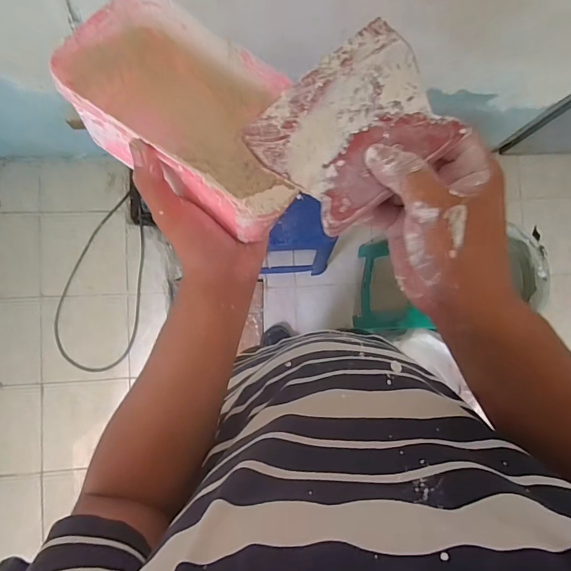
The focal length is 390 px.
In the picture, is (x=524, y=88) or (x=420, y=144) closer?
(x=420, y=144)

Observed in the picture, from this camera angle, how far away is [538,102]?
113.4 centimetres

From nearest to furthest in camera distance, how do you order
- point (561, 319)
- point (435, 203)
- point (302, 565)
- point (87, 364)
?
point (302, 565) → point (435, 203) → point (87, 364) → point (561, 319)

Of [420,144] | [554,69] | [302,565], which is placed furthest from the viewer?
[554,69]

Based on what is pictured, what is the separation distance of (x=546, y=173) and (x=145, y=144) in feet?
5.48

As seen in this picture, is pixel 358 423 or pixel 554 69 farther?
pixel 554 69

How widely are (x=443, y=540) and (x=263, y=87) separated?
316 millimetres

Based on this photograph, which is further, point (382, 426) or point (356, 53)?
point (382, 426)

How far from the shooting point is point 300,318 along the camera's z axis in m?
1.50

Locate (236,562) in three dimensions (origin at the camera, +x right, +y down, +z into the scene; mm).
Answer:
(-22, 128, 182)

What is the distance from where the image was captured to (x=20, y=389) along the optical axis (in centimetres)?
134.3

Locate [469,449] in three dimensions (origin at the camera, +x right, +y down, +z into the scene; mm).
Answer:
(123, 110, 263)

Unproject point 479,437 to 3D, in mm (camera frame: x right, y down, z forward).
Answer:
(136, 106, 276)

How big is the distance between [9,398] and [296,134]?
1504 millimetres

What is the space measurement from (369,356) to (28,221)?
1.48 metres

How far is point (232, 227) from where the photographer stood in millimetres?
310

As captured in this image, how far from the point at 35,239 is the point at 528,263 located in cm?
154.2

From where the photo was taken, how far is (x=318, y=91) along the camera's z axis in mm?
273

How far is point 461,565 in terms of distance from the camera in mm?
180

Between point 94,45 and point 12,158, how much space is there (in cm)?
143.0

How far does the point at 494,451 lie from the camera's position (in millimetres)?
262

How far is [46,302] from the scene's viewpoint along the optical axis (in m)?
1.38

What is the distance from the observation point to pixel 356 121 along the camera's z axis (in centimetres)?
26.3
